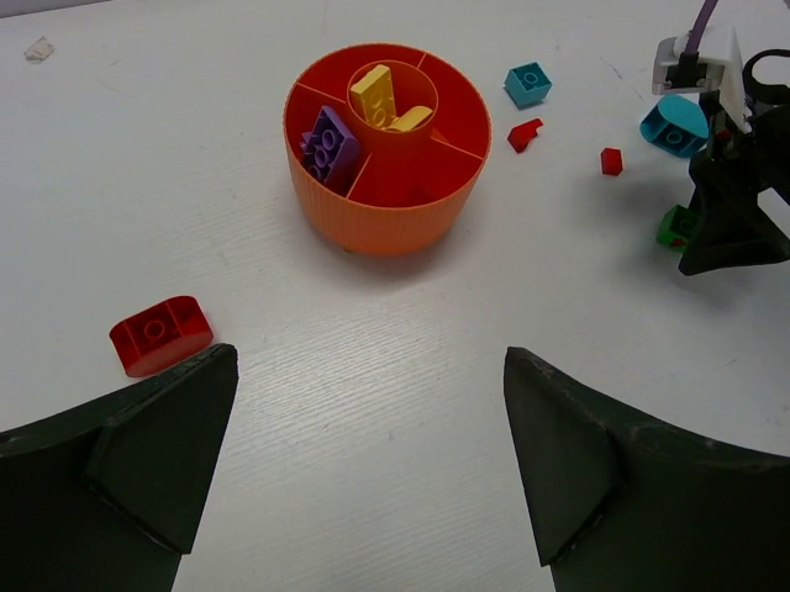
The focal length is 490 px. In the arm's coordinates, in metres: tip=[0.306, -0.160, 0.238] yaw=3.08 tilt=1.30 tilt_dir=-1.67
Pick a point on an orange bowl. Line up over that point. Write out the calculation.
Orange bowl: pixel (385, 216)
Going straight down, the gripper lands at: (342, 445)
Gap right in the picture ≈ 0.020 m
Gap up in the picture ≈ 0.141 m
Picture right, in the arm's axes = (cos(yaw), sin(yaw)) = (cos(3.08), sin(3.08)) = (-0.998, 0.062)
Picture up, in the arm's axes = (-sin(yaw), cos(yaw)) = (-0.062, -0.998)
Move = gap right * picture right + gap up * picture up = 0.020 * (-0.998, 0.062) + 0.141 * (-0.062, -0.998) = (-0.029, -0.139) m
Target = tip + move = (0.306, -0.160) + (-0.029, -0.139) = (0.277, -0.299) m
Length of the move = sqrt((-0.029)^2 + (-0.139)^2) = 0.142 m
Lined up already (within 0.02 m)? 0.142 >= 0.02, so no
